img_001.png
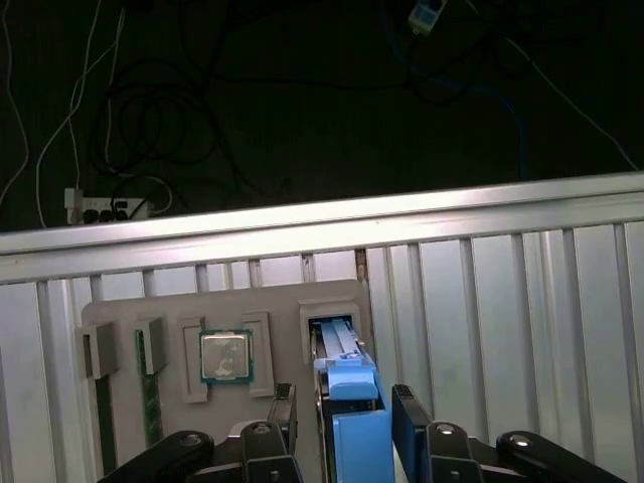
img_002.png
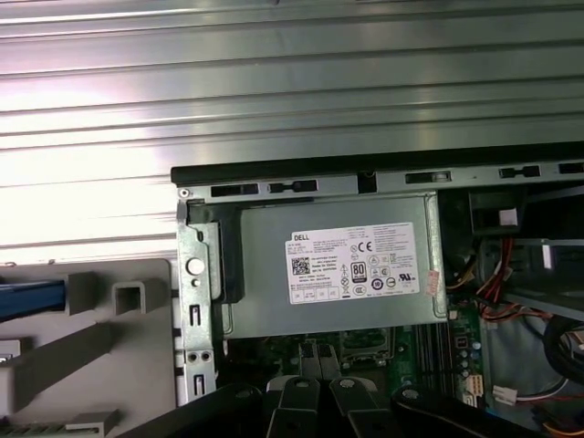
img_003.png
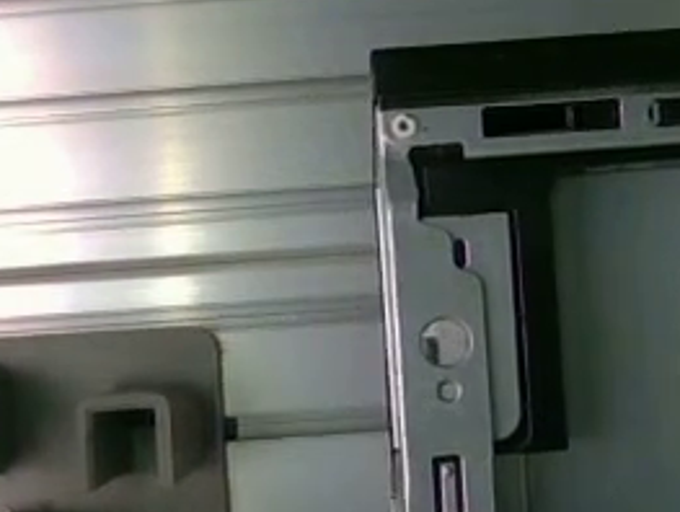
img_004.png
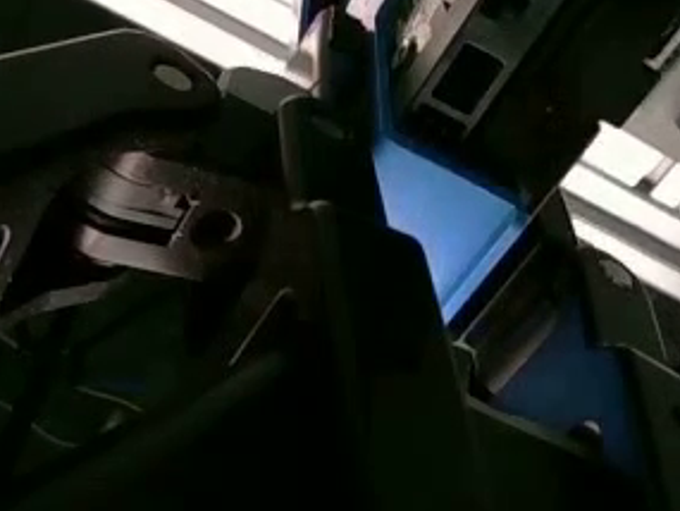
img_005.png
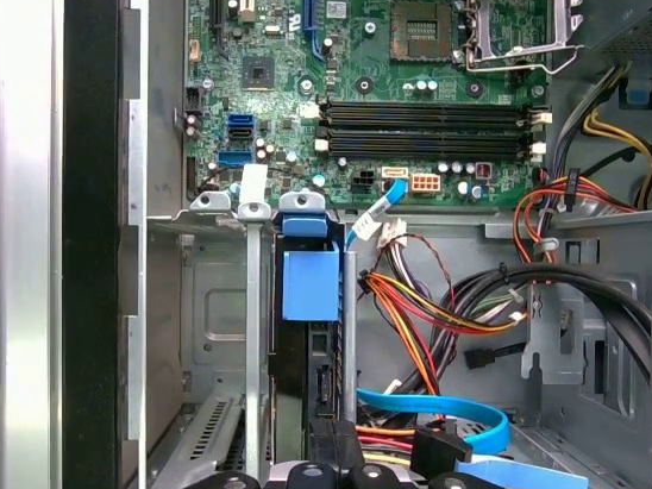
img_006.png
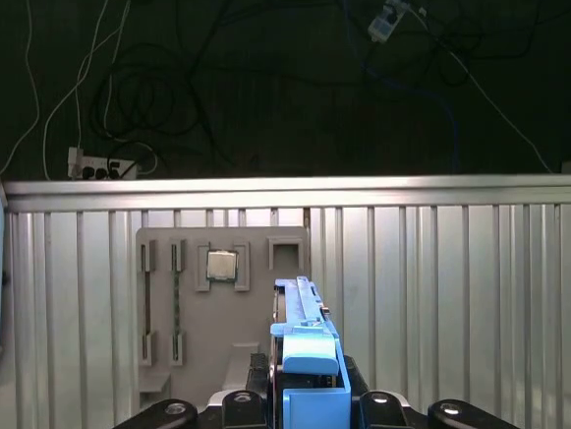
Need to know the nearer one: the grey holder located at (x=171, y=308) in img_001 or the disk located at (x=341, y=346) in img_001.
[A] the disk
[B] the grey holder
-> A
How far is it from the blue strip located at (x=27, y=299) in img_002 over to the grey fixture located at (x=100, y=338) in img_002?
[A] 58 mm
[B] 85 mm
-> B
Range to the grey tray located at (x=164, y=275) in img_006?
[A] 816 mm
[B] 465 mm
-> B
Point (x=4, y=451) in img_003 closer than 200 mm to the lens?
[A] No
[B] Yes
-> A
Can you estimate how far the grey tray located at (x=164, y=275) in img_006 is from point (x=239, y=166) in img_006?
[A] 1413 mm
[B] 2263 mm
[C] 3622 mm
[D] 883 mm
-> D
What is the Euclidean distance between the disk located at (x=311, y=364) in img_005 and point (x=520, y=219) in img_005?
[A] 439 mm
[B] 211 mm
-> B
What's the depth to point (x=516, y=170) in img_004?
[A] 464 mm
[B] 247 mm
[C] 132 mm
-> C
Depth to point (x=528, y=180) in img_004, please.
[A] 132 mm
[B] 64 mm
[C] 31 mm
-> A
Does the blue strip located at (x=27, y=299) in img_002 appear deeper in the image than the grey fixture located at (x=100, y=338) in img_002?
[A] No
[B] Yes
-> A
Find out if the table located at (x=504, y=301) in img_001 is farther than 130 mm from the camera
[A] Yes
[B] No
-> A
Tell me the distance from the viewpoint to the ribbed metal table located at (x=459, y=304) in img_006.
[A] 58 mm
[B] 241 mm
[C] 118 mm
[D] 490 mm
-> D
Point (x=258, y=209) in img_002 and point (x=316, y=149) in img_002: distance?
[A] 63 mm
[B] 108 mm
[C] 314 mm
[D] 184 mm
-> D
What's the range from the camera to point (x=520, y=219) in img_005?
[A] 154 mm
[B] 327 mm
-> B
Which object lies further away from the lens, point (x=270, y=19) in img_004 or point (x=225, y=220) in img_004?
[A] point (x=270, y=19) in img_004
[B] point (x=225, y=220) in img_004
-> A
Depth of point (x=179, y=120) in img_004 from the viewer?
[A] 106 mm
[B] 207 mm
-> A
